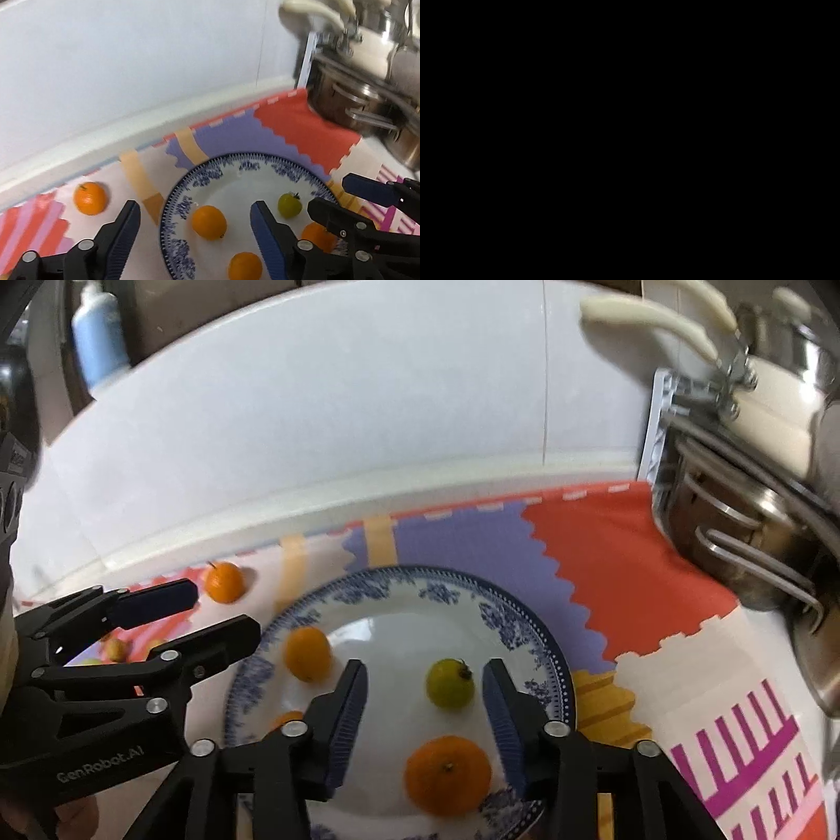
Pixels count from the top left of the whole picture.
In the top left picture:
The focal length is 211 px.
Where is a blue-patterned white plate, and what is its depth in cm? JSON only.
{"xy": [232, 169], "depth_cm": 26.9}
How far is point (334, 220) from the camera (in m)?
0.115
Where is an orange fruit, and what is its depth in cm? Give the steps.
Position in the image: (209, 222)
Endpoints: (191, 223), (227, 223)
Size in the image = 227 − 191 = 36 px
Actual size ≈ 3.5 cm
Distance from the camera = focal length × actual size / size in the image = 211 × 3.5 / 36 = 20.5 cm
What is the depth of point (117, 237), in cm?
8.1
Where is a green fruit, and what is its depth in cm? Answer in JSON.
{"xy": [289, 204], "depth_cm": 21.1}
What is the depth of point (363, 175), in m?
0.270
